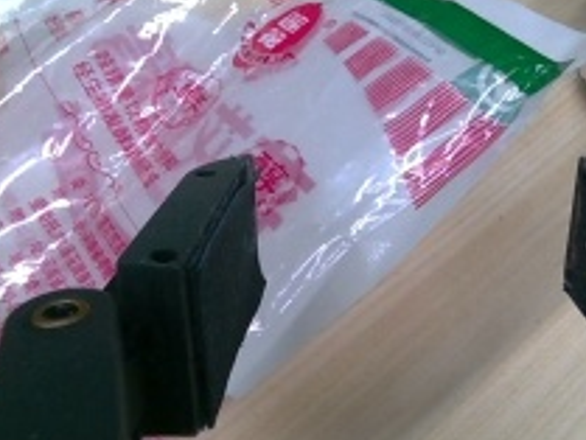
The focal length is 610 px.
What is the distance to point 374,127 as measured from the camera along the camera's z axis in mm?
134

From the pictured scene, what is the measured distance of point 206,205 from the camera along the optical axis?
8.4 cm

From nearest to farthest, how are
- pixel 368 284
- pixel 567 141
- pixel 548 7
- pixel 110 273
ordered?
pixel 368 284, pixel 110 273, pixel 567 141, pixel 548 7

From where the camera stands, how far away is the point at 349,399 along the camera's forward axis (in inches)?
5.74

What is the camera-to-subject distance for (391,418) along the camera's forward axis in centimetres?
14.3

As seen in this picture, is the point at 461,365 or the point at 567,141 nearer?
the point at 461,365

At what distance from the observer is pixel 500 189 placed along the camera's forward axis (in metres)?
0.171

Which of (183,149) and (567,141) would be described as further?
(567,141)

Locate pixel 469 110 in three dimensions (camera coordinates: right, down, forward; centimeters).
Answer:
(3.9, -2.4, 13.0)

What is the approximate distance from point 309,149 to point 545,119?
9.0 cm

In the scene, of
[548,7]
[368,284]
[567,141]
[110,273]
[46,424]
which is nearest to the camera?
[46,424]

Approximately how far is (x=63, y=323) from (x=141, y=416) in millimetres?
15

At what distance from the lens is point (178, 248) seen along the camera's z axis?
7.5 cm

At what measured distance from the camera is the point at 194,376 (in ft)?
0.245

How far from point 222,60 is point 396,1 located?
4.9cm

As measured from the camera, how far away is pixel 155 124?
0.519 feet

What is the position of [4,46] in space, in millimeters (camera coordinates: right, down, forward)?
(-78, -48, 176)

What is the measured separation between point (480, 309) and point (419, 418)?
3.2cm

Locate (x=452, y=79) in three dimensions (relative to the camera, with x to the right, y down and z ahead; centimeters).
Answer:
(3.7, -3.2, 13.6)

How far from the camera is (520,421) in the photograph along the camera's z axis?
0.457ft

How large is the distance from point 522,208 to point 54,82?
0.129 meters

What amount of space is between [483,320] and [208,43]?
10.5 cm

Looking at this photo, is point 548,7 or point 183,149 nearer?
point 183,149
